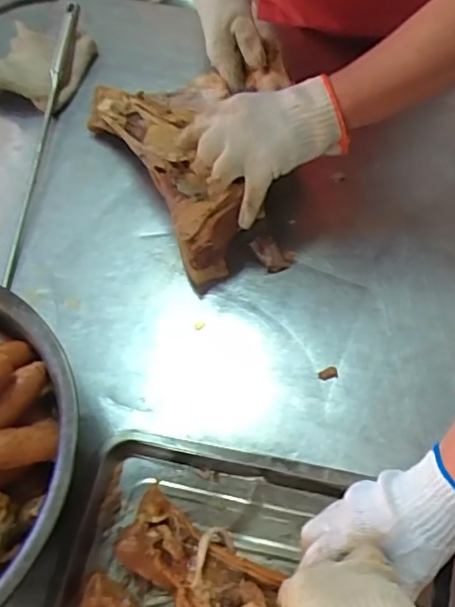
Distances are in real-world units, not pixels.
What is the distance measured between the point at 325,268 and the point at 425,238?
0.121 metres

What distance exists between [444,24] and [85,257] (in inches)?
16.89

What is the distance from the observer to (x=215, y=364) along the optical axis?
59.5 cm

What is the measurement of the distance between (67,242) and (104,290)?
0.279ft

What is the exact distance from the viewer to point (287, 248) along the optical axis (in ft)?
2.127

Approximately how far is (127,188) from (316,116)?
25.7 centimetres

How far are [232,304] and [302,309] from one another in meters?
0.075

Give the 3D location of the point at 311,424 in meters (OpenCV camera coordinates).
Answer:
(0.083, 0.119, 0.552)

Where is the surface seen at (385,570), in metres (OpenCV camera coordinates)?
(0.108, 0.183, 0.374)

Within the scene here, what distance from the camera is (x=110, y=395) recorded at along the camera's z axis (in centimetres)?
58.2

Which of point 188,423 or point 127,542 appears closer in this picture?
point 127,542

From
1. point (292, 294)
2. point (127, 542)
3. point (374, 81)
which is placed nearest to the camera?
point (127, 542)

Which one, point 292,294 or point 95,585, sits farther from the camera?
point 292,294

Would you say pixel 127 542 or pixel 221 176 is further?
pixel 221 176

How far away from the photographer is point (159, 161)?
65.2cm

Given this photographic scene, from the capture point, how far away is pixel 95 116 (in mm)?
739

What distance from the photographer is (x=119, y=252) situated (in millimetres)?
671

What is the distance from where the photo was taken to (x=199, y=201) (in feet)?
2.064

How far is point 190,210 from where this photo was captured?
61.1 centimetres

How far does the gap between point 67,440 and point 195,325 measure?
0.657 ft

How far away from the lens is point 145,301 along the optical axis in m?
0.633

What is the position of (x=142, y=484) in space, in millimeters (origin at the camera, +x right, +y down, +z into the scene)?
(-80, 170, 532)

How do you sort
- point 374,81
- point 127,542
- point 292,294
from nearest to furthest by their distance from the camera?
point 127,542 < point 374,81 < point 292,294
